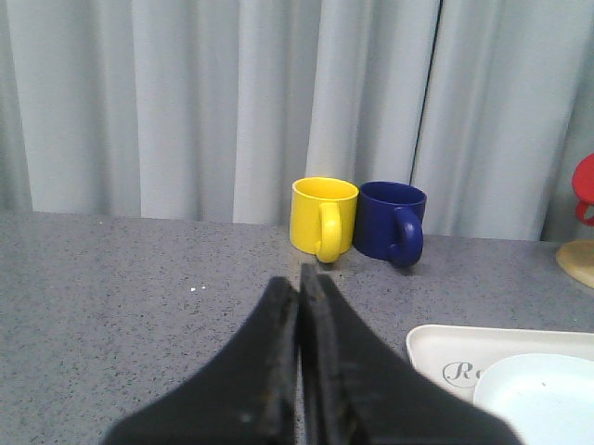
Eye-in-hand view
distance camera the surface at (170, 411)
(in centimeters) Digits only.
6.0

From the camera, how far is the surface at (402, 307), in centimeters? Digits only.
50.0

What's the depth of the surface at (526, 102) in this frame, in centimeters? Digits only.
61.6

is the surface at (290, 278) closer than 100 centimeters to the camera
yes

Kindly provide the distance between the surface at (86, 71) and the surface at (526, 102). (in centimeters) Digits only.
59.7

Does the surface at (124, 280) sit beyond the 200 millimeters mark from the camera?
yes

